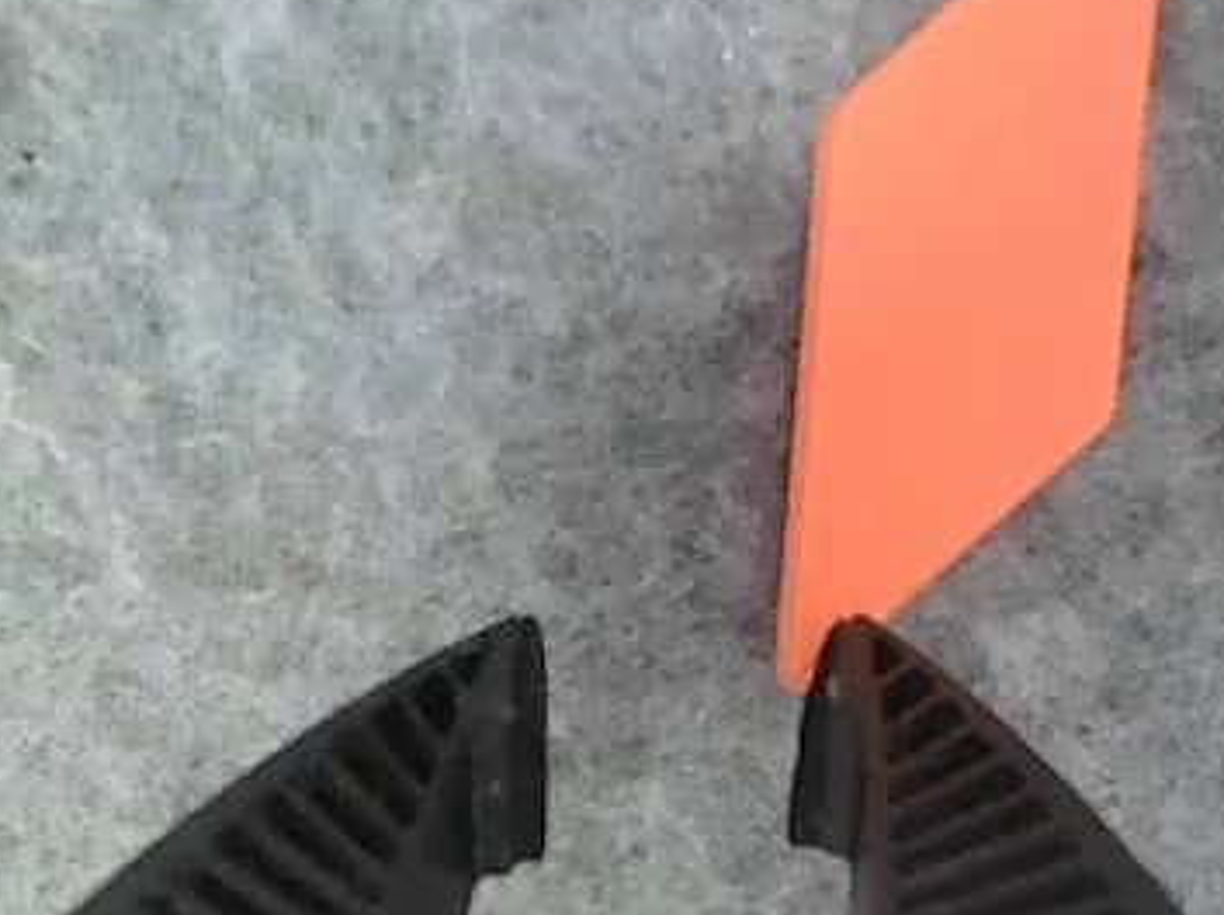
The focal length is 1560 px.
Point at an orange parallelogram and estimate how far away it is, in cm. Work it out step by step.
Position in the image: (979, 265)
Edges: (805, 242), (1133, 273)
Size in the image = sqrt((1133 - 805)^2 + (273 - 242)^2) = 329 px
Real size: about 2.7 cm
Distance from the camera = focal length * real size / size in the image = 1560 * 2.7 / 329 = 12.8 cm
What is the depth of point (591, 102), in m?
0.131
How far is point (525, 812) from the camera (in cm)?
11.9
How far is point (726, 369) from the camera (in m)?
0.135
